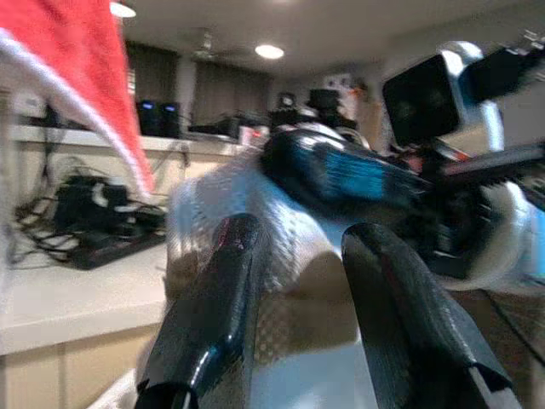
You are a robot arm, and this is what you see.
> Distance of the knit fabric located at (289, 256) from the lens? [cm] Round it.
About 10 cm
> I need to know: is point (309, 154) nearer the camera than point (461, 321) is? Answer yes or no.
No
> What's the as-the-crow-flies distance from point (79, 23) to point (303, 236)? [cm] Round it.
About 28 cm
> What's the depth to point (416, 282)? [cm] Round it.
About 7 cm
> Estimate how far from the lens point (312, 267) is. [cm] Round it.
About 10 cm
> Measure point (309, 154) to the knit fabric located at (289, 256), straight line. [cm] Round it.
About 3 cm
> When you look at this photo, can you tell me which of the two, point (303, 236) or point (79, 23), is positioned farther away from the camera that took it?
Point (79, 23)
> What distance separates point (302, 185) from the camera? [cm] Round it.
About 11 cm
